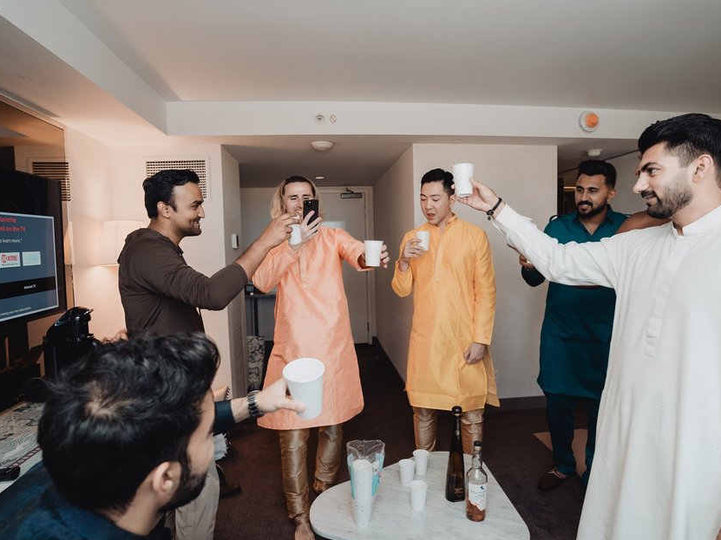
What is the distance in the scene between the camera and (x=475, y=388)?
2310 mm

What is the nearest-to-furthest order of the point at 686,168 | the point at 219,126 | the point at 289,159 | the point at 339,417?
the point at 686,168 → the point at 339,417 → the point at 219,126 → the point at 289,159

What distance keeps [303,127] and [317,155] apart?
740 mm

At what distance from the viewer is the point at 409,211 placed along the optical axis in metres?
3.53

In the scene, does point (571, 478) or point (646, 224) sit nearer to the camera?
point (646, 224)

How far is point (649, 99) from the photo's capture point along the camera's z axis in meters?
3.06

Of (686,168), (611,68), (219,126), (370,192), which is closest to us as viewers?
(686,168)

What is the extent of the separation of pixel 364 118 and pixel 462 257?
4.53ft

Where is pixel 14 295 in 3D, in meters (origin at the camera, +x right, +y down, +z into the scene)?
(-1.59, 0.12, 2.04)

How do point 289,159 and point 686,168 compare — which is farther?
point 289,159

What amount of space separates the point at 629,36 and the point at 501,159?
4.59ft

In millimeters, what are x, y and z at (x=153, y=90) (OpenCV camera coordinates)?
(-1296, -1125, 2763)

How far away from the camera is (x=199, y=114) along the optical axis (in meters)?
3.04

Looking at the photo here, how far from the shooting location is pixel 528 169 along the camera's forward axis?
3.50 m

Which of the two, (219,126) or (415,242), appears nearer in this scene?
(415,242)

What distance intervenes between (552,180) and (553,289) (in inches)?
57.8

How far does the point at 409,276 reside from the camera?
2402 mm

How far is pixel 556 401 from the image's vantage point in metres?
2.43

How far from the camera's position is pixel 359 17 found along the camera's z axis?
194 cm

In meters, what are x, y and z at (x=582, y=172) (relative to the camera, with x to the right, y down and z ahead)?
(1.21, -0.53, 2.31)

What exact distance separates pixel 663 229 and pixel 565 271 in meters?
0.31

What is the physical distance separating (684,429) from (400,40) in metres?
1.99

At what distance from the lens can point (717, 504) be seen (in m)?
1.08
